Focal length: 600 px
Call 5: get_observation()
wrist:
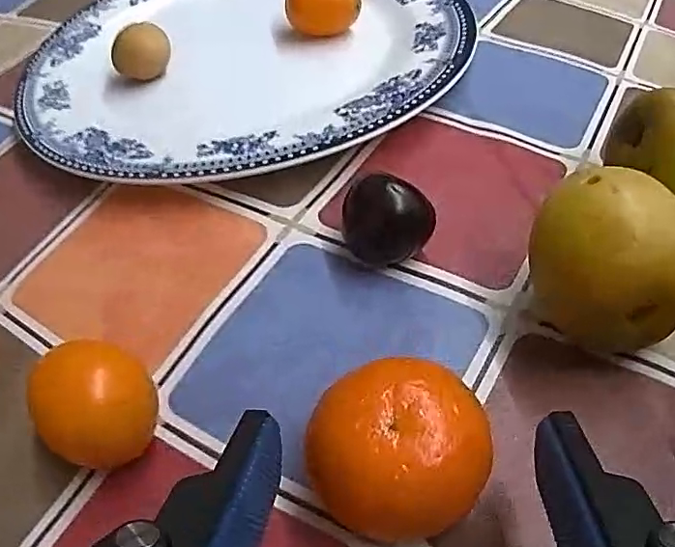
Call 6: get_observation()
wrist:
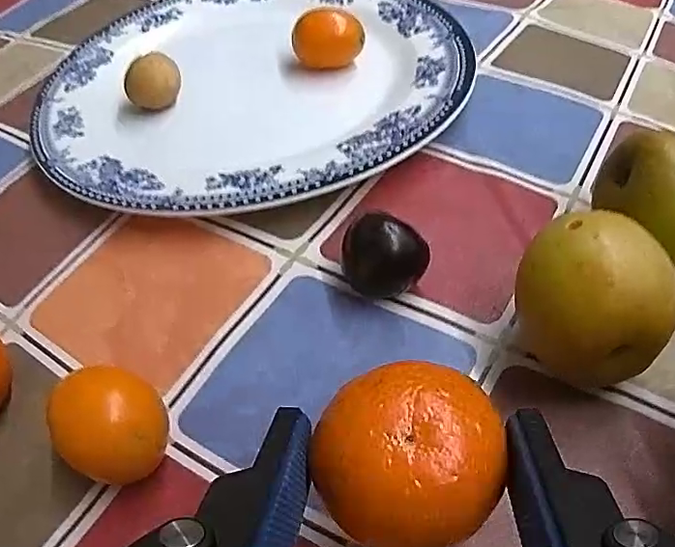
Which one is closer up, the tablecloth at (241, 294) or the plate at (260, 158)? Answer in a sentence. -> Pretty sure it's the tablecloth.
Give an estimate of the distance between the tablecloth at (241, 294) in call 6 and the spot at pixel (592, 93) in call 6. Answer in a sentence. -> It comes to 197 millimeters.
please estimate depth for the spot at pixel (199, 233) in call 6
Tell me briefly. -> About 215 millimeters.
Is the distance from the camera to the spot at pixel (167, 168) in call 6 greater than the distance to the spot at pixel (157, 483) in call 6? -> yes
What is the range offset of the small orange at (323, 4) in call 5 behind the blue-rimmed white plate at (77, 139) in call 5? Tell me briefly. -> 35 millimeters.
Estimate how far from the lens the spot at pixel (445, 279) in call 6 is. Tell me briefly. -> Estimated at 195 millimeters.
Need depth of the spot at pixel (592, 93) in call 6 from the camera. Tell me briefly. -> Approximately 266 millimeters.
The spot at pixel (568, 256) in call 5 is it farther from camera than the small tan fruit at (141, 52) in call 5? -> no
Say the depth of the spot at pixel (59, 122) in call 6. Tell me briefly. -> Approximately 254 millimeters.
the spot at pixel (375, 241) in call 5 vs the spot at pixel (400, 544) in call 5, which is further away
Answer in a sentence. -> My answer is the spot at pixel (375, 241) in call 5.
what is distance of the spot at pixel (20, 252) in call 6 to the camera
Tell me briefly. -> About 216 millimeters.
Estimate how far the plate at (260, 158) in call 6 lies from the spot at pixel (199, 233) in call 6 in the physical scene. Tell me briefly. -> Looks like 42 millimeters.
